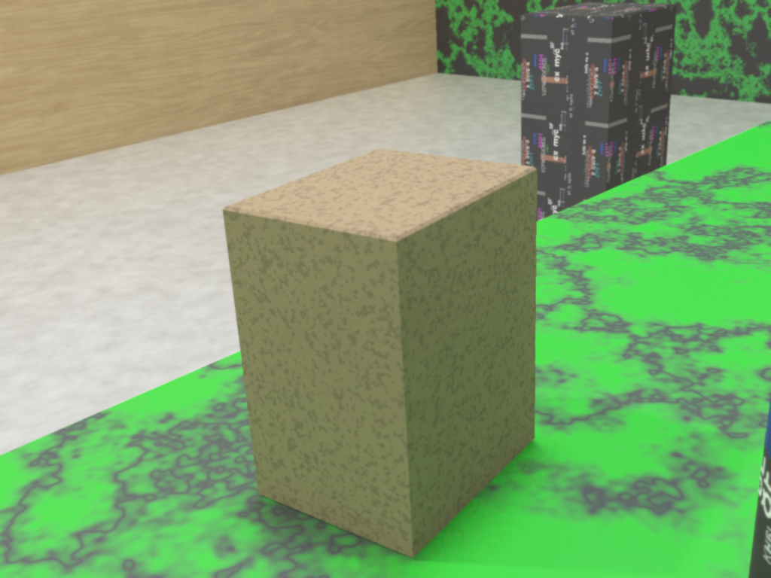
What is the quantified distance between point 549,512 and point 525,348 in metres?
0.05

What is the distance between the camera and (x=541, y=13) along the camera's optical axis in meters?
1.80

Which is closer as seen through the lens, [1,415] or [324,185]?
[324,185]

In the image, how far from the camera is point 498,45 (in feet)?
15.03

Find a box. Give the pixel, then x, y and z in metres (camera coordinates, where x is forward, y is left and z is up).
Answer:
(388, 337), at (0.216, -0.001, -0.011)

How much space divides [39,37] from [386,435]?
136.15 inches

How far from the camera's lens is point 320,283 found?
22.3cm

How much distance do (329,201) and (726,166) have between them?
406mm

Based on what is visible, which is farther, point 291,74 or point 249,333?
point 291,74

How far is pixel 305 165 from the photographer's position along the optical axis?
10.524 feet

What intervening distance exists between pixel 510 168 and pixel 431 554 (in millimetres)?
106

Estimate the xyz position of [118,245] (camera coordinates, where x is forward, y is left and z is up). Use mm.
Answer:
(2505, 730, 118)

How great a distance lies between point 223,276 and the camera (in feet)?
7.35

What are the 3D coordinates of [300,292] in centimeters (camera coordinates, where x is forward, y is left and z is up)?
(22.8, 2.1, -0.1)

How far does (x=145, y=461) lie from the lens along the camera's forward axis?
28.8 centimetres

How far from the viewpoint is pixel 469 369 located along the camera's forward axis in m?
0.24

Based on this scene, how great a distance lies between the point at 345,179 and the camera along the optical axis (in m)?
0.25

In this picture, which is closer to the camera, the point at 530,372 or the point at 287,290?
the point at 287,290
